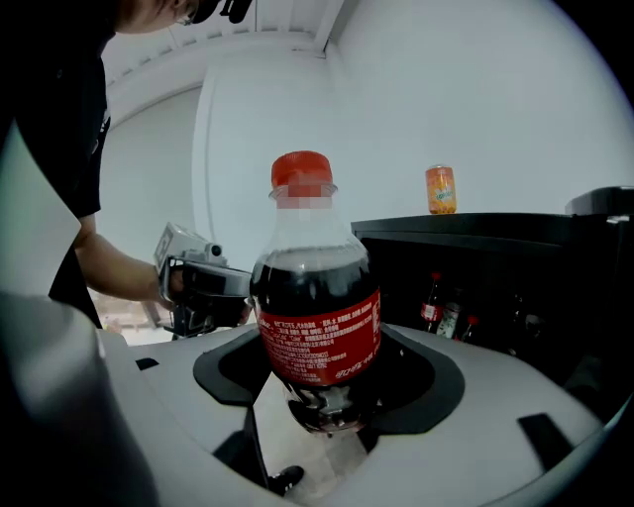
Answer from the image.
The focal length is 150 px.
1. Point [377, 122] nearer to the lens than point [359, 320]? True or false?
false
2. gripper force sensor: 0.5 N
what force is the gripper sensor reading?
0.5 N
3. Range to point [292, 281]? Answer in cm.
~6.6 centimeters
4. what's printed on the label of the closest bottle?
white text on red
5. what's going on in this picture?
a wide-angle view shows a dark drink bottle with a red cap up close, with a person holding a device on the left and a dark shelf with an orange can on top behind it.
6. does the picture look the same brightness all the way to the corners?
no, the corners go black
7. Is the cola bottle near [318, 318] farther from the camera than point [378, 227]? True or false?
false
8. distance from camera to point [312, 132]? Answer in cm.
~83.6 centimeters
